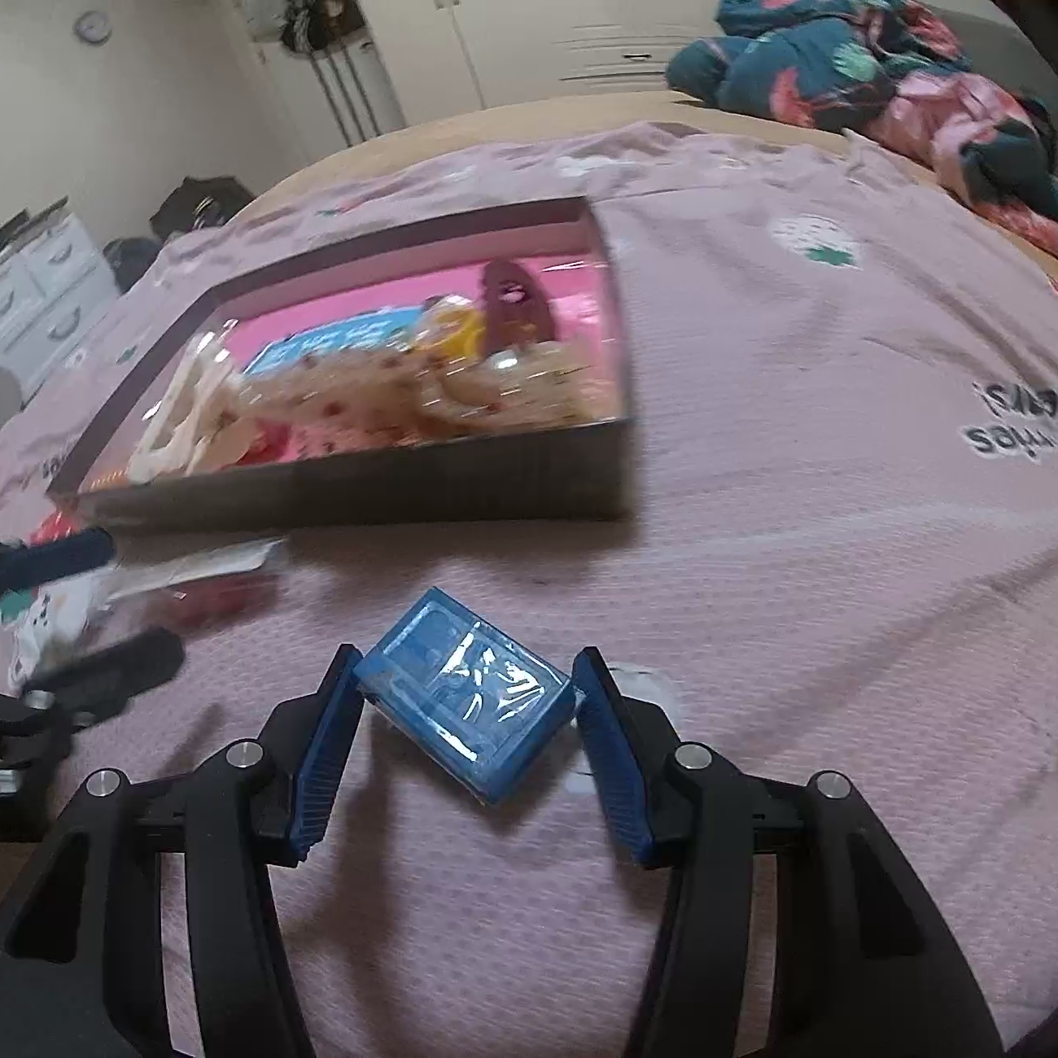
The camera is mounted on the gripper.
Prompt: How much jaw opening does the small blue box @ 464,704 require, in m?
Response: About 0.030 m across.

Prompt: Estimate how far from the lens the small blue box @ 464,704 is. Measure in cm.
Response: It's roughly 9.9 cm from the lens.

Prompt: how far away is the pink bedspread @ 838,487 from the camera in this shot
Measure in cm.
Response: Approximately 13.1 cm.

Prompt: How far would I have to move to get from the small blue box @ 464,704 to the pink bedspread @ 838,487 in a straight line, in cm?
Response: I get 13.7 cm.

